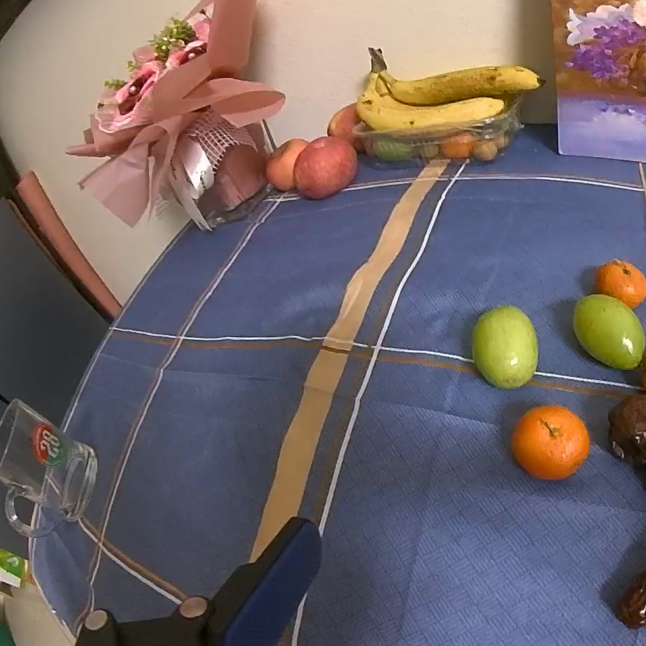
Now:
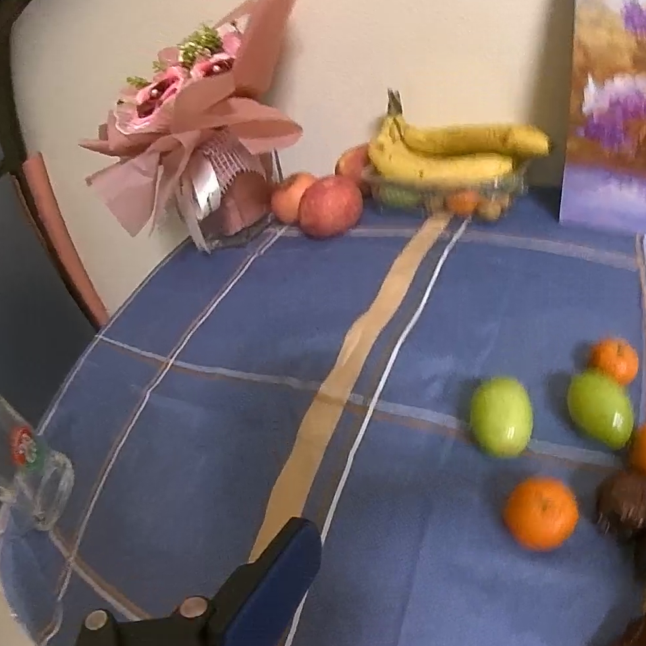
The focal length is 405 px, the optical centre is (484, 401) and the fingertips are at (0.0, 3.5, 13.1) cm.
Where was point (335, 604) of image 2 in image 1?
[346, 554]
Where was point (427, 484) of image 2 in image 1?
[434, 423]
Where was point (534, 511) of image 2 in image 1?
[540, 439]
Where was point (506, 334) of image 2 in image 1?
[508, 266]
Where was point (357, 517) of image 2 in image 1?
[365, 464]
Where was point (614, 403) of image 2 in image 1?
[622, 324]
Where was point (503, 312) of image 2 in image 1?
[504, 245]
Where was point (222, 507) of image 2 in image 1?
[236, 468]
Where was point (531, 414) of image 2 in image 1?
[535, 341]
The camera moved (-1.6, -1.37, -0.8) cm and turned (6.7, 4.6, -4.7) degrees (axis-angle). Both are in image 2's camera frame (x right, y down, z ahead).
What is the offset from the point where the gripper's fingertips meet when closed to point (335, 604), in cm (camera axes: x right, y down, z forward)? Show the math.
Same point in image 1: (346, 554)
Lens distortion: too large to triangulate
Estimated depth ≈ 19.5 cm
Right of the camera ≈ -8.3 cm
Down from the camera ≈ 11.4 cm
From the fingertips = (right, down, depth) − fingertips = (-8.3, 11.4, 19.5) − (0.0, 3.5, 13.1) = (-8.3, 7.9, 6.4) cm
If I closed now, would that point be between the fingertips? no
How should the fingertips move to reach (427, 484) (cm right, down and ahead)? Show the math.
Same point in image 1: (434, 423)
Lens distortion: small
Corrected for the turn = (434, 423) rotated by (-6.7, -4.6, 4.7) degrees = (396, 466)
Parallax in x = 396 − 427 = -31 px
Pixels from centre = 396 − 484 = -88 px
Depth = (focal length × move right − pixels from centre × move ahead) / parallax = (405 × (-1.6) − (-88) × (-0.8)) / (-31) = (-648 − 70.4) / (-31) = -718.4 / (-31) = 23.2 cm
Right of the camera = (x − centre x) × depth / focal length = (427 − 484) × 23.2 / 405 = -3.3 cm
Down from the camera = (y − centre y) × depth / focal length = (484 − 401) × 23.2 / 405 = 4.8 cm
From the fingertips = (right, down, depth) − fingertips = (-3.3, 4.8, 23.2) − (0.0, 3.5, 13.1) = (-3.3, 1.3, 10.1) cm
If I closed now, would that point be between the fingertips? no
